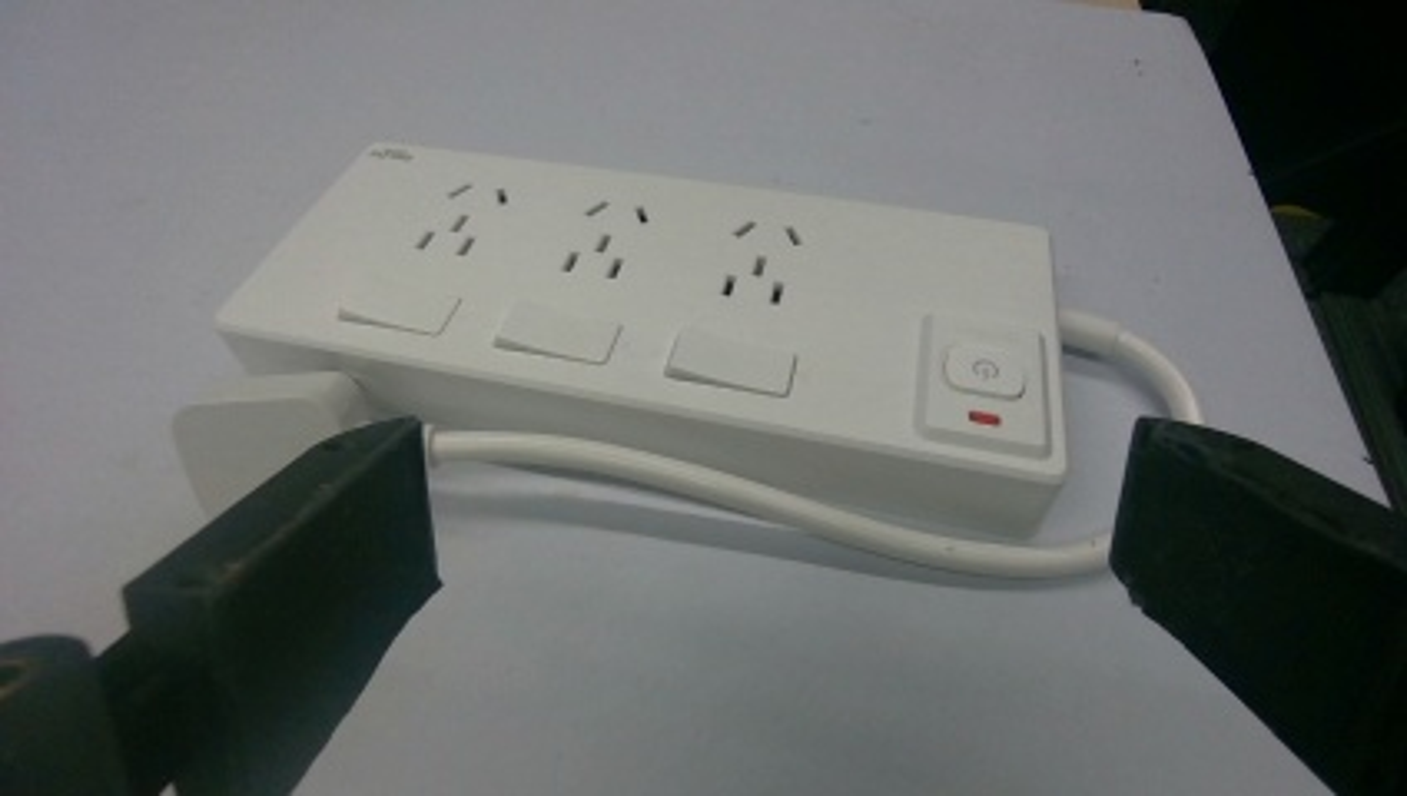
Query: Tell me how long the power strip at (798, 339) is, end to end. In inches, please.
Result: close to 8 inches
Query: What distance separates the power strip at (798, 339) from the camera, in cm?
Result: Roughly 18 centimeters from the viewpoint.
